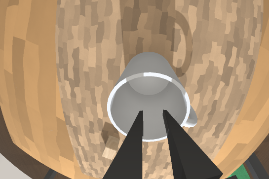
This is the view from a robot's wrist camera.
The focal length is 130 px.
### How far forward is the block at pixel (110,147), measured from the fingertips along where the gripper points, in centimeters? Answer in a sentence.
The fingertips would draw even with the block at pixel (110,147) after a forward move of 5.9 cm.

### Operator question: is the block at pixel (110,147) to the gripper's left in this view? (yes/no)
yes

